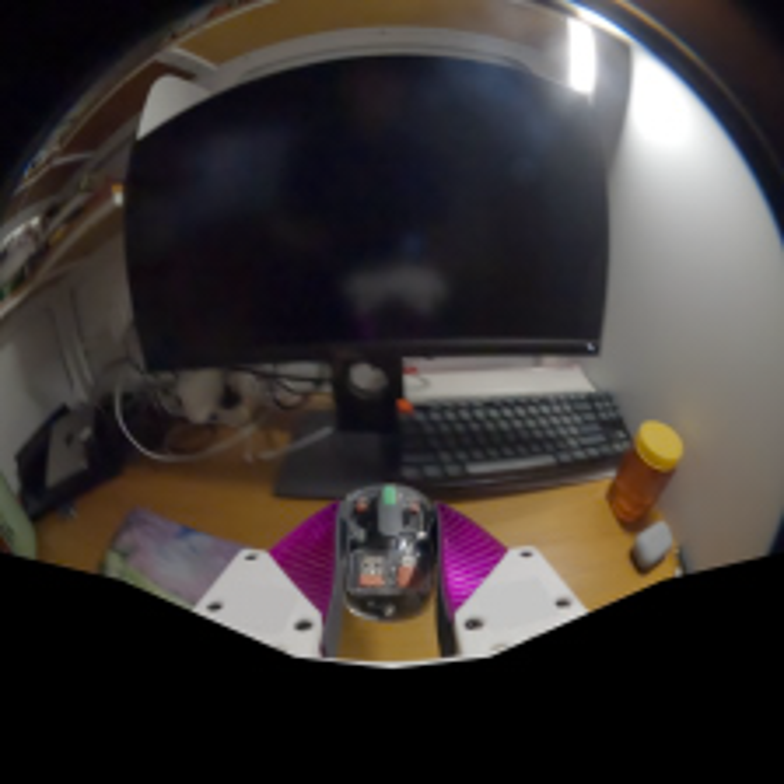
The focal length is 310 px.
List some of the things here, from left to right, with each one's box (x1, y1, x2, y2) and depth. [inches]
1. black computer monitor: [126, 56, 609, 382], 9.2 in
2. black keyboard: [399, 392, 630, 494], 14.2 in

